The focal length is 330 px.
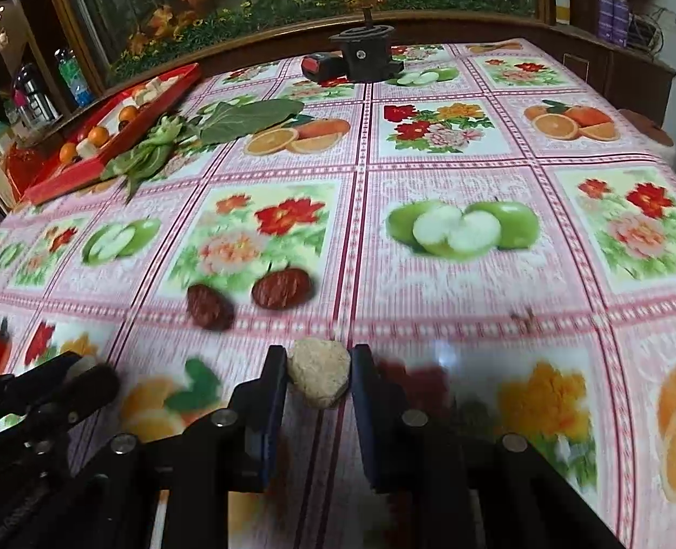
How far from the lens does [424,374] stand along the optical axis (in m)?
0.107

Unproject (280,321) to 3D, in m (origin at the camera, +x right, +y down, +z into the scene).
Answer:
(-0.023, 0.019, 0.129)

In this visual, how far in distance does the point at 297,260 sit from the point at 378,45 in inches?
9.49

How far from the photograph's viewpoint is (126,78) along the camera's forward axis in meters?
0.865

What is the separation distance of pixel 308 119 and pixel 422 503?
0.841 ft

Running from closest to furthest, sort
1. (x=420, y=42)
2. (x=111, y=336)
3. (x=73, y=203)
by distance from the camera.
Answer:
(x=111, y=336) < (x=73, y=203) < (x=420, y=42)

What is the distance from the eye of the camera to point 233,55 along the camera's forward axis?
0.806m

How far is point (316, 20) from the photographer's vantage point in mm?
763

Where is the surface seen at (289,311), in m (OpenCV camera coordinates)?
(-0.019, 0.015, 0.132)

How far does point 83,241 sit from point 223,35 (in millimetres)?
953

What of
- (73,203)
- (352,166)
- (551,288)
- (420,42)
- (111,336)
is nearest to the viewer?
(551,288)

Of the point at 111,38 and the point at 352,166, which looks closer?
the point at 352,166

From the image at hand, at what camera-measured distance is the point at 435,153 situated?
0.186 meters

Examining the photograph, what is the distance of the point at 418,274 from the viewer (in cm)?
13.3

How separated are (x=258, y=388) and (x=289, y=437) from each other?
2.5cm

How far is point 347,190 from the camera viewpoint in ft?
0.581

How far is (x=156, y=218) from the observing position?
19.1 cm

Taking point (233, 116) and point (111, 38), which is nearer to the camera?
point (233, 116)

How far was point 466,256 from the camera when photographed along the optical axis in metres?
0.134

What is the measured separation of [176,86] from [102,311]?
12.88 inches

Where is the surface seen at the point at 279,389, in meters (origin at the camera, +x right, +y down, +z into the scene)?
(-0.017, 0.033, 0.091)

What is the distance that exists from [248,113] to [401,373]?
259 millimetres

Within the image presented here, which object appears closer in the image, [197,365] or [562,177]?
[197,365]
